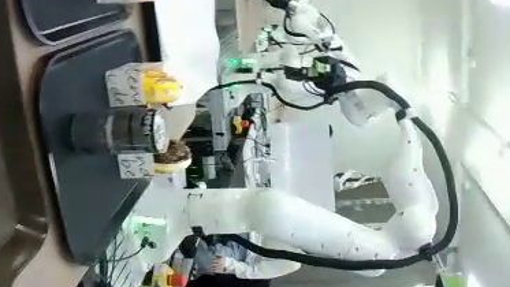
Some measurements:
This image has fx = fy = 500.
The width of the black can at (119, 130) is 1.9 inches.
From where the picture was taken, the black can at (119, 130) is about 21.1 inches away.
